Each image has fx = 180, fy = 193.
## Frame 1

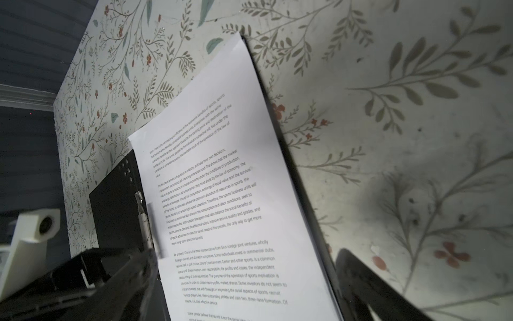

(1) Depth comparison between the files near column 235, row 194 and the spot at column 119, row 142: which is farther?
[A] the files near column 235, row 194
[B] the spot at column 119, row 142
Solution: B
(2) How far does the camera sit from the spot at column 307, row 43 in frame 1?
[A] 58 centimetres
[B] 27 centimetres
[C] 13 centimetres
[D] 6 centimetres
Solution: C
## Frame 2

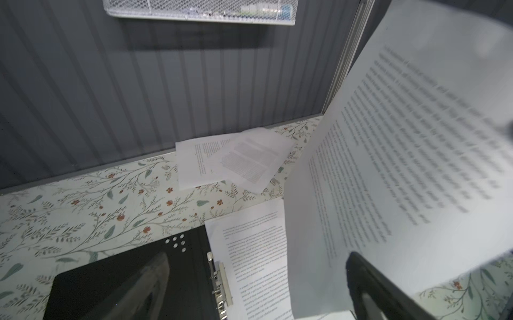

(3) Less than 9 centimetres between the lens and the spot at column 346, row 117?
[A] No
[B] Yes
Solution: A
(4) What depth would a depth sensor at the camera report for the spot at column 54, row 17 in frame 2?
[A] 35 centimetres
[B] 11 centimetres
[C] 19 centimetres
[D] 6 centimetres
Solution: A
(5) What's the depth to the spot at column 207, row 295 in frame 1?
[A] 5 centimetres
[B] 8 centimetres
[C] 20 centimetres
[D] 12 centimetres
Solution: C
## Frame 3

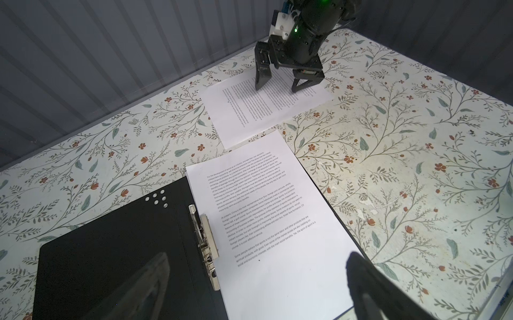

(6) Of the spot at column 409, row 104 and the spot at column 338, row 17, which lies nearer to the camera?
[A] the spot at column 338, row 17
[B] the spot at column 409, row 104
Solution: A
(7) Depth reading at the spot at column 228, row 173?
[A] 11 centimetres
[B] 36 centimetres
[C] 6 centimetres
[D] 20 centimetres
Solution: B
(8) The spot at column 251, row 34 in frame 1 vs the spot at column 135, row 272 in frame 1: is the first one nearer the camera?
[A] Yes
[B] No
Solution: B
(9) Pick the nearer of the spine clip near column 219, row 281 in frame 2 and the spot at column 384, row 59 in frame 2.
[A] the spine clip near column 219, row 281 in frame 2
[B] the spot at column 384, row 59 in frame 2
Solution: B
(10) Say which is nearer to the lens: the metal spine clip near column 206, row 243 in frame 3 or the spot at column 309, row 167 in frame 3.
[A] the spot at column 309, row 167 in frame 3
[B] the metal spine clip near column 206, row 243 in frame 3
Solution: B
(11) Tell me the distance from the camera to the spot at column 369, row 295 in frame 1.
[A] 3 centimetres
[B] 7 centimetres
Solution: B
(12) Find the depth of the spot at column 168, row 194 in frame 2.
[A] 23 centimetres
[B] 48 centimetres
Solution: B
